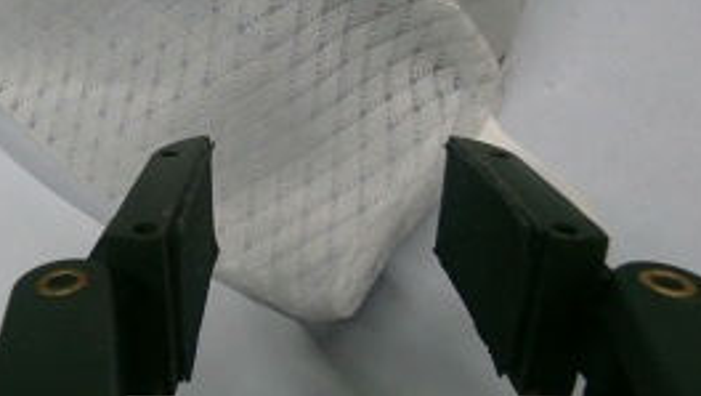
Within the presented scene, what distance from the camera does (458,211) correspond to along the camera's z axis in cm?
9.6

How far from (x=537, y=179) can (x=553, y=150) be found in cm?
6.0

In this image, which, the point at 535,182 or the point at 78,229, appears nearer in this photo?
the point at 535,182

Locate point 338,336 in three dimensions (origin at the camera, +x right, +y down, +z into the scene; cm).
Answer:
(-0.3, 2.8, 12.1)

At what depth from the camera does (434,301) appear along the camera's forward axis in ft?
0.410

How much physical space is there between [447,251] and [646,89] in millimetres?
83

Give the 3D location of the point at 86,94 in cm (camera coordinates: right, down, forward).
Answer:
(-6.0, -2.4, 12.4)

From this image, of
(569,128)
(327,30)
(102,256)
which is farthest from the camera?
(569,128)

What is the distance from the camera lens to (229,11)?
114 mm

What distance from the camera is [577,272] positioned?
7.4 cm

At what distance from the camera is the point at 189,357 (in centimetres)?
7.6

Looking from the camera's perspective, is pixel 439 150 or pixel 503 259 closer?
pixel 503 259

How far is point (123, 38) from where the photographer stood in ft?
0.391

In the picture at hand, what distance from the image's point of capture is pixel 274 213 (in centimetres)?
12.3

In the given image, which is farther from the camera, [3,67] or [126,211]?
[3,67]

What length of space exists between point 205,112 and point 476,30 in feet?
0.202

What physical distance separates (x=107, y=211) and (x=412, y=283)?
0.234ft

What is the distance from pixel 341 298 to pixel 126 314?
5.1 cm

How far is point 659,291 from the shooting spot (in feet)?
0.232

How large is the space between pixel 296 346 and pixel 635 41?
119 millimetres

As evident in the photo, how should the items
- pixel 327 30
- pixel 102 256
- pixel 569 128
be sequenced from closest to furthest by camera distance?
pixel 102 256
pixel 327 30
pixel 569 128

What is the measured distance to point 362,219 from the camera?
0.398 ft

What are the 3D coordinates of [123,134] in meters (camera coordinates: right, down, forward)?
(-0.051, -0.014, 0.124)
